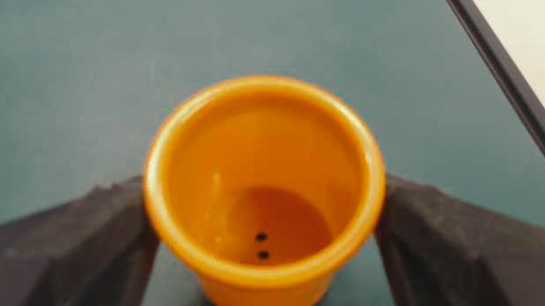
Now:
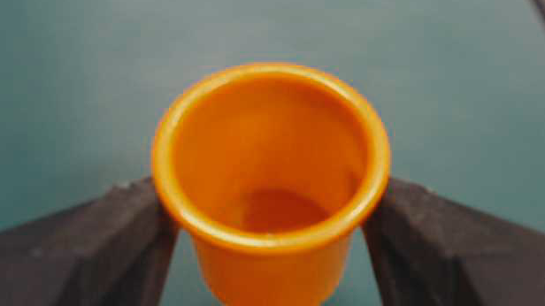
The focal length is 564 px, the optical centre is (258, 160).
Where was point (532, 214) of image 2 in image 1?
hidden
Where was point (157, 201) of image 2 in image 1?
on the gripper
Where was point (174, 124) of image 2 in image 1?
moved
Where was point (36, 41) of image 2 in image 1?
out of view
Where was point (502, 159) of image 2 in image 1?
hidden
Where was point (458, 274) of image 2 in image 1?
on the gripper
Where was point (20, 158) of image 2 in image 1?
out of view
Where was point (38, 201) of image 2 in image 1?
out of view
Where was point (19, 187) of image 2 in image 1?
out of view
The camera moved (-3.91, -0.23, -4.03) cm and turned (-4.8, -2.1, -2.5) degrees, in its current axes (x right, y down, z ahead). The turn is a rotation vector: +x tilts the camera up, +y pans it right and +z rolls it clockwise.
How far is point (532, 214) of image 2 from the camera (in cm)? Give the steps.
Match in image 1: hidden, so can't triangulate
Depth ≈ 23.5 cm
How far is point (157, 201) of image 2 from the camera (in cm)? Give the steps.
Match in image 1: it moves with the camera, so can't triangulate
Depth ≈ 13.5 cm
